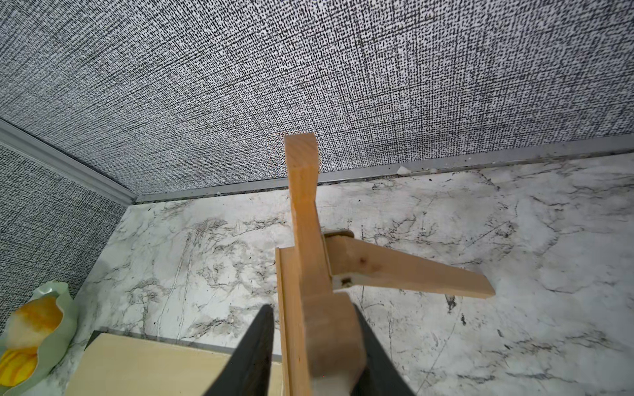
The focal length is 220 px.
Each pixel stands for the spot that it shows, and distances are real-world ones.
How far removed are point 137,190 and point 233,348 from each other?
21.88 inches

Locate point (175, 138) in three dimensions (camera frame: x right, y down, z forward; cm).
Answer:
(-25.5, -9.6, 42.3)

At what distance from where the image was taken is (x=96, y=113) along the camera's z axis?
412 mm

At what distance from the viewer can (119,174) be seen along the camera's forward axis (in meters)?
0.603

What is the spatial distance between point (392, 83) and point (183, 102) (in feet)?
1.013

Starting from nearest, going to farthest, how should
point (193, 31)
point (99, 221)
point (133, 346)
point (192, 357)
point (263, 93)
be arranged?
point (193, 31) → point (263, 93) → point (192, 357) → point (133, 346) → point (99, 221)

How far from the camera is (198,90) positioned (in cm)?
32.4

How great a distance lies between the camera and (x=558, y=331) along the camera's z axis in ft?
0.663

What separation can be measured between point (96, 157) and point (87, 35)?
0.369 m

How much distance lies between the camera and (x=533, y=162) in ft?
0.932

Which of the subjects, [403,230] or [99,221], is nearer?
[403,230]

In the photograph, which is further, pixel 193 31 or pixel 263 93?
pixel 263 93

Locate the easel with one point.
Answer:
[305,240]

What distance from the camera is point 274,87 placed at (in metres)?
0.304

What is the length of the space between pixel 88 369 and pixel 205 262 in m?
0.278

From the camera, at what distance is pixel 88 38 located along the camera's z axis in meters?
0.291

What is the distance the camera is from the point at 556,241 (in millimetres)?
232

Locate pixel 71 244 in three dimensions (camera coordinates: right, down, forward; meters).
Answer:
(-0.614, 0.127, 0.572)
